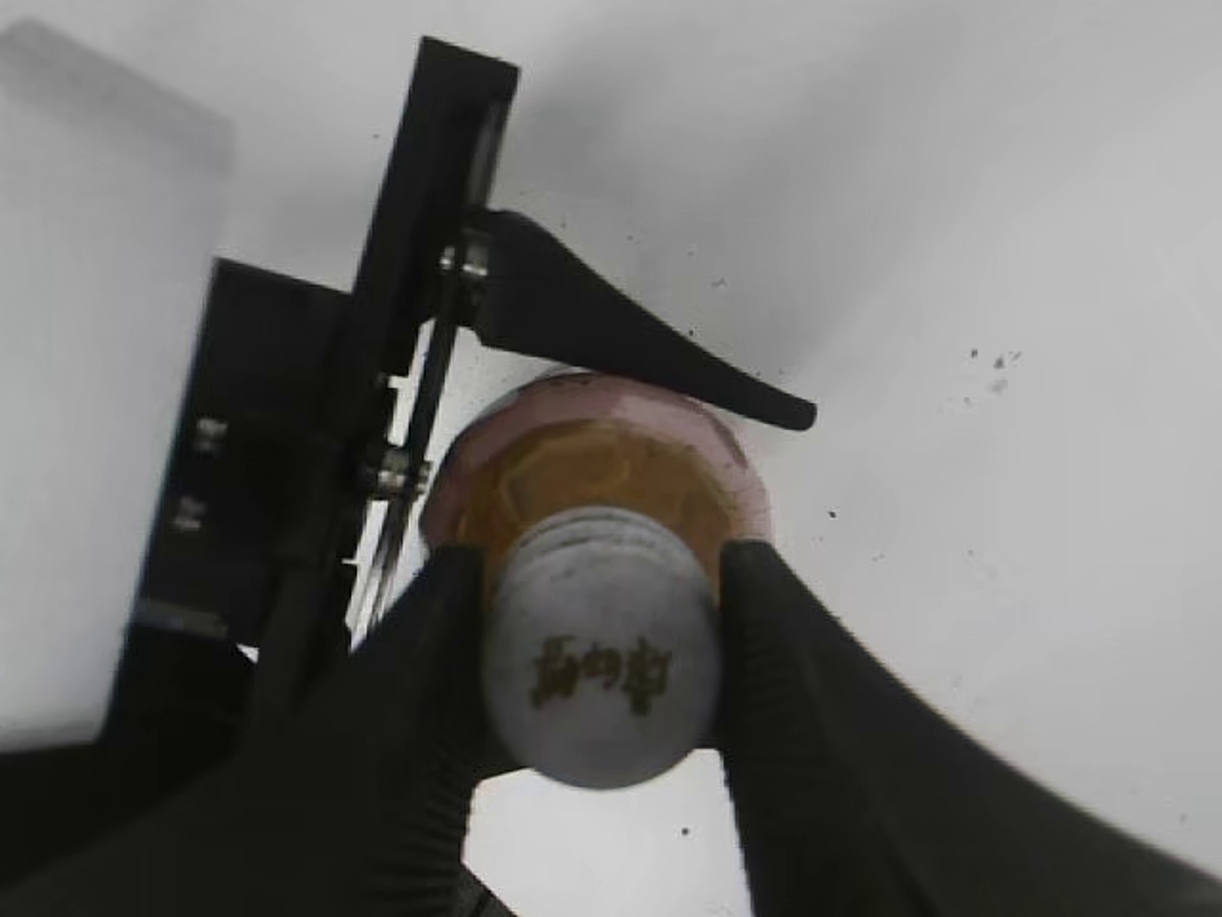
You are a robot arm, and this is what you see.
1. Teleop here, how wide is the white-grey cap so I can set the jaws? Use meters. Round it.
0.03 m
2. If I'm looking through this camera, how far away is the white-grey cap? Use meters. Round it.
0.11 m
